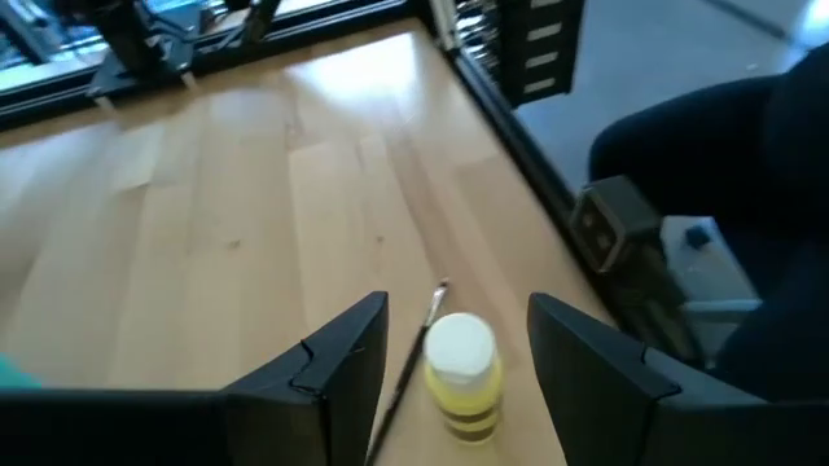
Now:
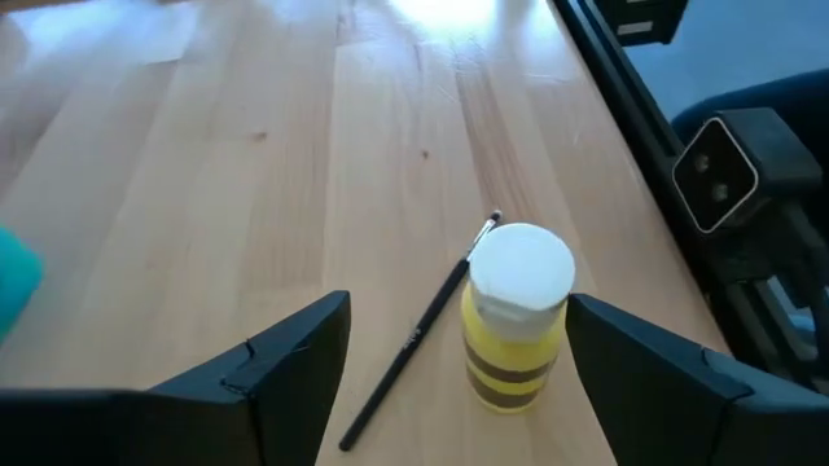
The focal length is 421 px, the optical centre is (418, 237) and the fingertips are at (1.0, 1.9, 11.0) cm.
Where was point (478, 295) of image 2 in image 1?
[435, 370]
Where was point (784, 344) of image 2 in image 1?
[673, 349]
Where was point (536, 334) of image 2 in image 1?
[482, 387]
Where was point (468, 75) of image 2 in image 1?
[403, 165]
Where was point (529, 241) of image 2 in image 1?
[459, 324]
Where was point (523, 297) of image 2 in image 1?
[465, 366]
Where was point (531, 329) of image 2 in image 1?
[477, 384]
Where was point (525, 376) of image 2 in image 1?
[482, 416]
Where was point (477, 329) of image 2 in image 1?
[439, 391]
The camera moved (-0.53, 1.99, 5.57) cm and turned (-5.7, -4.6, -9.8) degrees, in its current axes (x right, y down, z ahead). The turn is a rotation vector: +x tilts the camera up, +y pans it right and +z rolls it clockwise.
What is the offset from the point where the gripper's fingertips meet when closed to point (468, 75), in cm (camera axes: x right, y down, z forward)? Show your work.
In image 1: (403, 165)
Lens distortion: small
Corrected for the turn = (403, 165) rotated by (5.7, 4.6, 9.8) degrees = (453, 122)
Shift in y = 122 - 75 = 47 px
Pixels from centre = 122 - 237 = -115 px
Depth = (focal length * move down - pixels from centre * move ahead) / shift = (421 * 1.99 - (-115) * 5.57) / 47 = (837.79 - (-640.55)) / 47 = 1478.34 / 47 = 31.5 cm
Right of the camera = (x - centre x) * depth / focal length = (468 - 418) * 31.5 / 421 = 3.7 cm
Down from the camera = (y - centre y) * depth / focal length = (75 - 237) * 31.5 / 421 = -12.1 cm
Offset = (right, down, depth) - fingertips = (3.7, -12.1, 31.5) - (1.0, 1.9, 11.0) = (2.7, -14.0, 20.5) cm
Between the fingers? no
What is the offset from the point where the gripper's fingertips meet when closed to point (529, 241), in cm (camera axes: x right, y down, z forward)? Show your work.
In image 1: (459, 324)
Lens distortion: small
Corrected for the turn = (459, 324) rotated by (5.7, 4.6, 9.8) degrees = (481, 290)
Shift in y = 290 - 241 = 49 px
Pixels from centre = 290 - 237 = 53 px
Depth = (focal length * move down - pixels from centre * move ahead) / shift = (421 * 1.99 - 53 * 5.57) / 49 = (837.79 - 295.21) / 49 = 542.58 / 49 = 11.1 cm
Right of the camera = (x - centre x) * depth / focal length = (529 - 418) * 11.1 / 421 = 2.9 cm
Down from the camera = (y - centre y) * depth / focal length = (241 - 237) * 11.1 / 421 = 0.1 cm
Offset = (right, down, depth) - fingertips = (2.9, 0.1, 11.1) - (1.0, 1.9, 11.0) = (1.9, -1.8, 0.1) cm
Between the fingers? maybe
